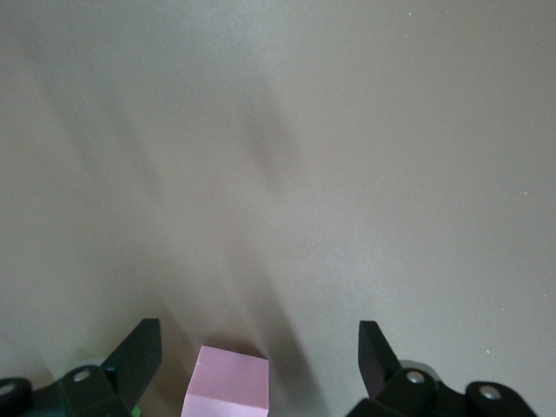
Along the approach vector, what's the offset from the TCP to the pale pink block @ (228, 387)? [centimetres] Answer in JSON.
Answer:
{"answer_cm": 8.8}
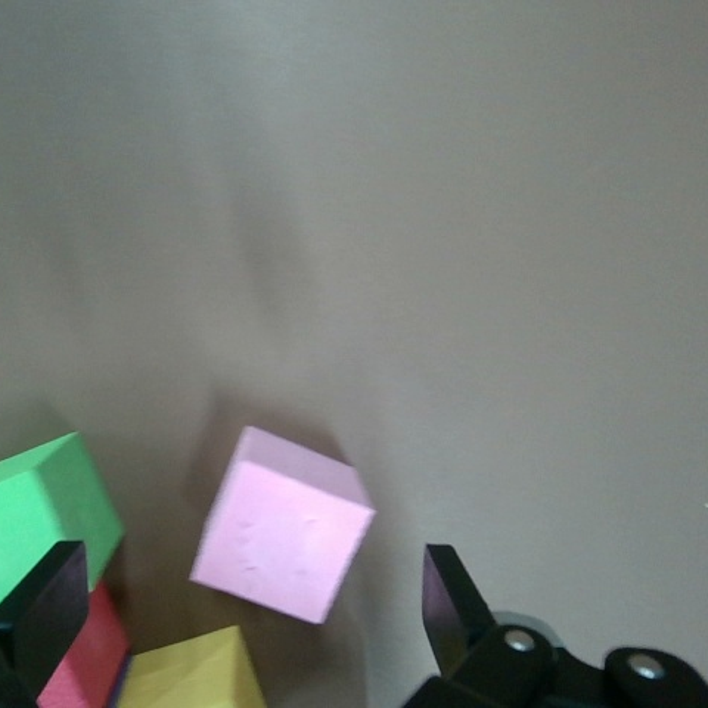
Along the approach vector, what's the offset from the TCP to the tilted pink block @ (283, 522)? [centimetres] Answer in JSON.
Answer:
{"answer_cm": 8.3}
